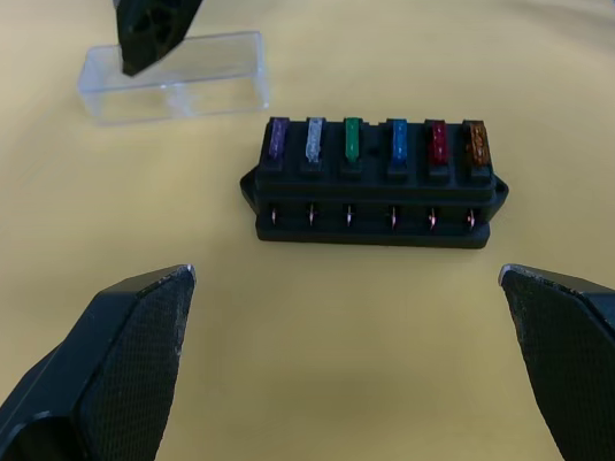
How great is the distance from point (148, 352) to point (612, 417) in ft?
0.24

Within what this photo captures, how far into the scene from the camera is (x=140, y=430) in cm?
7.0

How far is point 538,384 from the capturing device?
8.7 centimetres

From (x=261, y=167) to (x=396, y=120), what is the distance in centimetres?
5.5

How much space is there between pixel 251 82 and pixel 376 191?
0.11 metres

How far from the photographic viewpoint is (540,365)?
86 millimetres

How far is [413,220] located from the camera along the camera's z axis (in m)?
0.18

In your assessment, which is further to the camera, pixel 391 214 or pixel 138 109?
pixel 138 109

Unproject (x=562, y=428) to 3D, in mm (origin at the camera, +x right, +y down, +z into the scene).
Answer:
(45, 35, 79)

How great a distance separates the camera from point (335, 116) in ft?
0.74

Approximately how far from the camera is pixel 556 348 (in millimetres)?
80

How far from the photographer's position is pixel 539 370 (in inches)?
3.40

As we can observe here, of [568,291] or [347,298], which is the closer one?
[568,291]

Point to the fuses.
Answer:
[353,139]

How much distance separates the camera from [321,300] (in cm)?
17.1

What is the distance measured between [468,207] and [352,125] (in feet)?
0.18

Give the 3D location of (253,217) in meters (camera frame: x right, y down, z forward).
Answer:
(-0.023, -0.006, 0.196)

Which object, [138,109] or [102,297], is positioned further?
[138,109]
